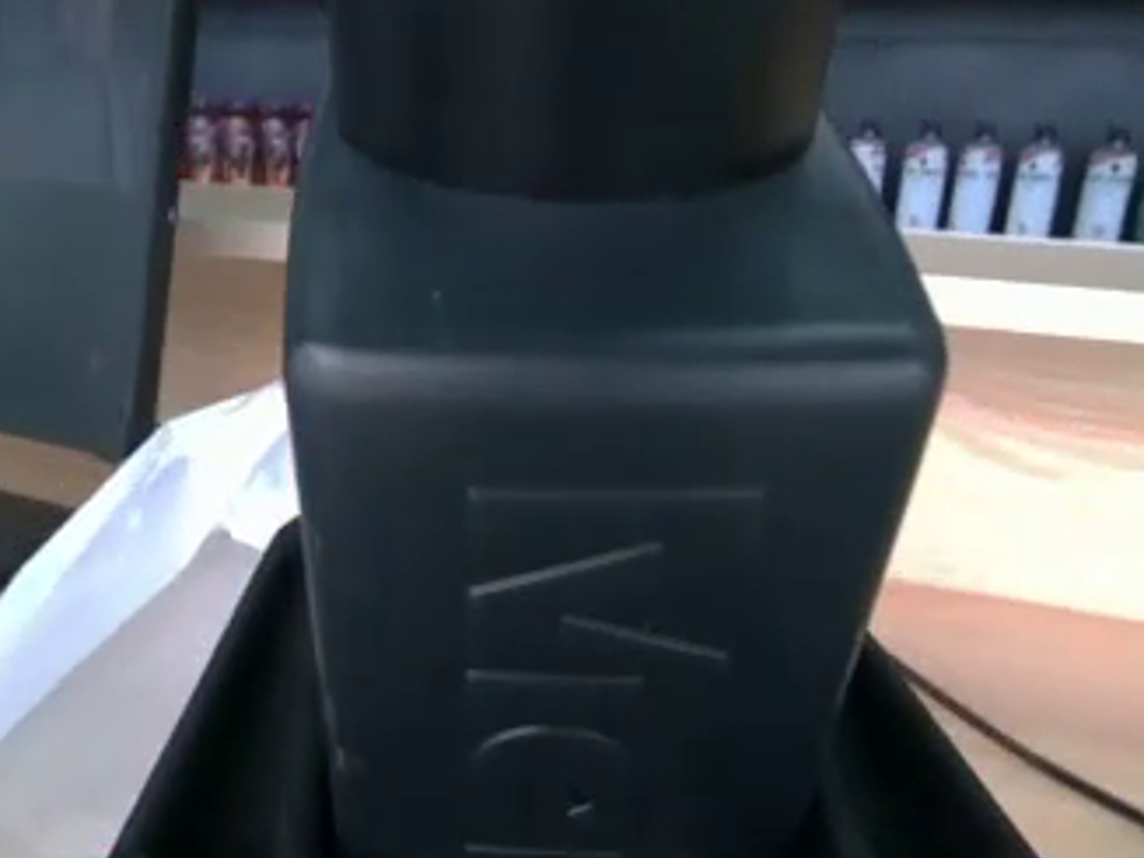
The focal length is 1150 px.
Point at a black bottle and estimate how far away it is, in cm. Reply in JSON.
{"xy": [613, 386], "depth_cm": 5.6}
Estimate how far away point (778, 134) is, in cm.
6.2
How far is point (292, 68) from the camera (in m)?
2.040
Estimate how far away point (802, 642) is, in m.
0.067
